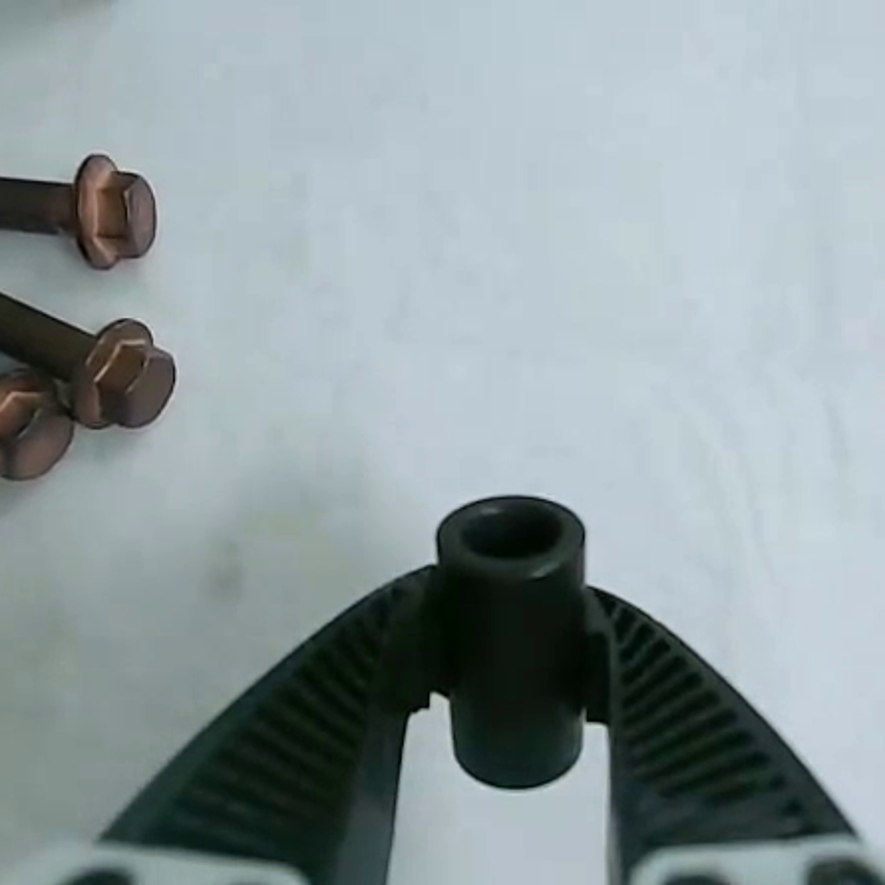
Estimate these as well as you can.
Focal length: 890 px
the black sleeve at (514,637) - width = 2.1 centimetres
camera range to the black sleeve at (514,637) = 11.8 centimetres
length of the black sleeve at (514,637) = 4.2 centimetres
